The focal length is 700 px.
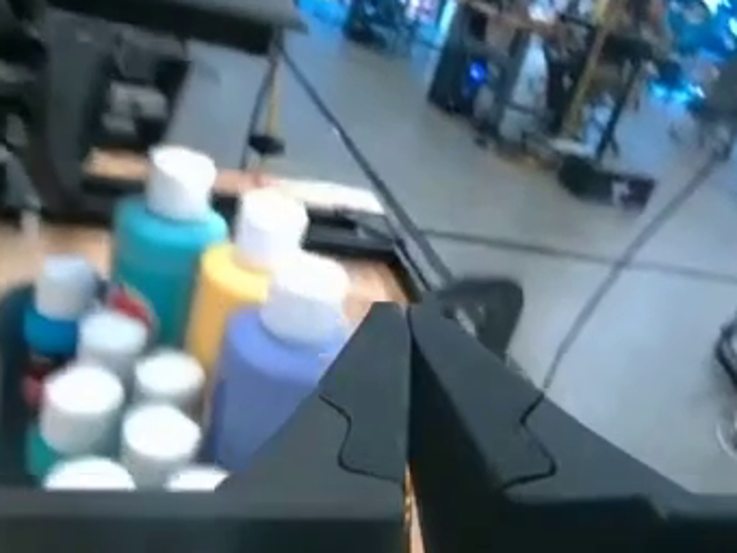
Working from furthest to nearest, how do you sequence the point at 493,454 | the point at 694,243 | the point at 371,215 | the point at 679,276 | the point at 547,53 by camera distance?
1. the point at 547,53
2. the point at 694,243
3. the point at 679,276
4. the point at 371,215
5. the point at 493,454

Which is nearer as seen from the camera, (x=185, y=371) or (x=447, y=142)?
(x=185, y=371)

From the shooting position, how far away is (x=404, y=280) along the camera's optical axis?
0.631 metres

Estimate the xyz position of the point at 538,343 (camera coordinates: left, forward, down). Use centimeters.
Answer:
(-60.2, 251.6, 23.7)

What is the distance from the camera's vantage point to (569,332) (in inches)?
104.48

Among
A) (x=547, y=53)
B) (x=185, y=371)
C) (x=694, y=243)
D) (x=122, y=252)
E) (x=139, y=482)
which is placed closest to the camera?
(x=139, y=482)

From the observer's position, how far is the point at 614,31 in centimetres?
403.8

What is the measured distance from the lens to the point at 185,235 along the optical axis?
0.972ft

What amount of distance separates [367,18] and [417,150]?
6.842 ft

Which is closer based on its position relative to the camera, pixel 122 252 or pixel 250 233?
pixel 250 233

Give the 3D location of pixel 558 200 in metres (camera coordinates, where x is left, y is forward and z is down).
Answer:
(-1.118, 4.171, -0.450)

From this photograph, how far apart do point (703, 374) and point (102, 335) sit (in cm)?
276.2

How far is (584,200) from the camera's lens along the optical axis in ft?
14.136

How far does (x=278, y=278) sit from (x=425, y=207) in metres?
3.224

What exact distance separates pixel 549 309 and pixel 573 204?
1.565 m

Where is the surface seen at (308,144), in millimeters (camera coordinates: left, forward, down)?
(321, 3746, -709)

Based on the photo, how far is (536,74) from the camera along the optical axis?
475.3 cm

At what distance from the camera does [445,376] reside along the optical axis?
0.265 feet

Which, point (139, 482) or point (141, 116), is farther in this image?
point (141, 116)

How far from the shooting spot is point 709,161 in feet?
17.680

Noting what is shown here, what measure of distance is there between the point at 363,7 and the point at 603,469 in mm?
6121

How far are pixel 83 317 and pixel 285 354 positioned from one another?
0.127 metres

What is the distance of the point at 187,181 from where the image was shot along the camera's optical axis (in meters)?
0.292
